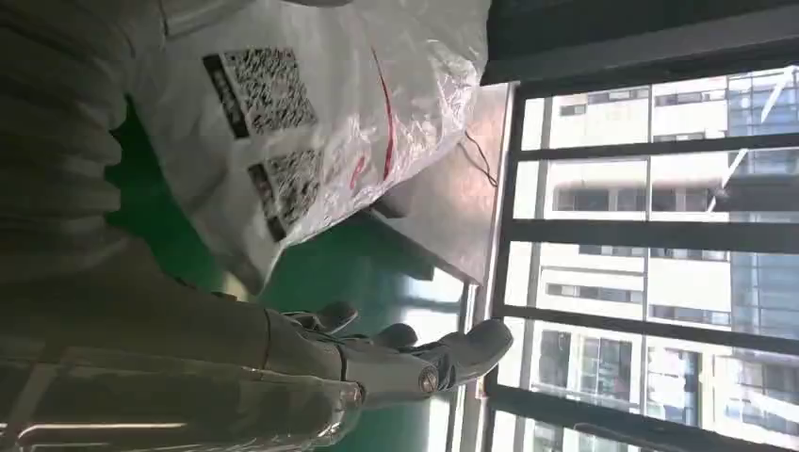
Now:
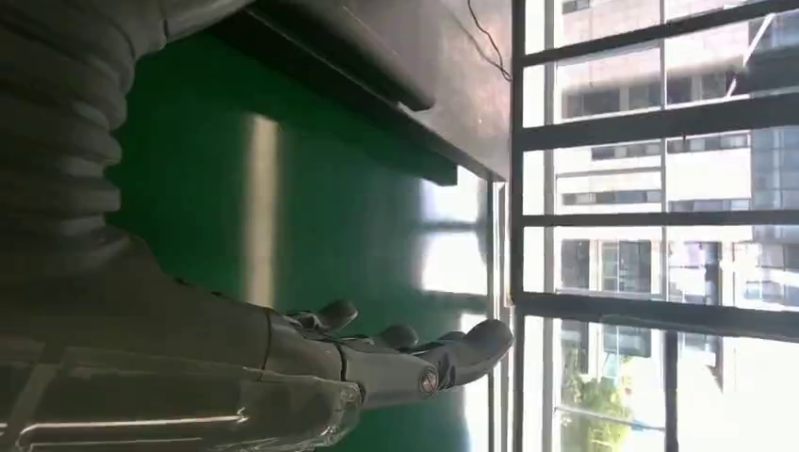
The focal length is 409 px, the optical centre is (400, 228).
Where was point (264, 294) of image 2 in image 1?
hidden
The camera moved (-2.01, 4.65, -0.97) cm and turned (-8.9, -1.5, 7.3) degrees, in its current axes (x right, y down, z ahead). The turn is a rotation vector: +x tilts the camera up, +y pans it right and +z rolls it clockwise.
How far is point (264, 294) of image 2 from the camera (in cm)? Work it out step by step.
Match in image 1: hidden, so can't triangulate
Depth by eye ≈ 31.4 cm
